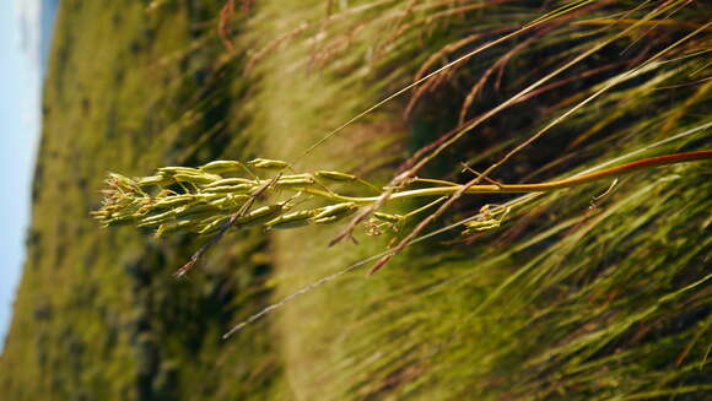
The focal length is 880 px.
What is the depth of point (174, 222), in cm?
30.8
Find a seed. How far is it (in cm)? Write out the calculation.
Location: (231, 182)
Endpoints: (205, 185), (254, 182)
Apparent size = √((254 - 205)² + (185 - 182)²) = 49 px
Actual size ≈ 1.7 cm
Distance from the camera = focal length · actual size / apparent size = 880 · 1.7 / 49 = 30.5 cm
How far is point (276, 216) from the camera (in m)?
0.314
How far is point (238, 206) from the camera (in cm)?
31.1
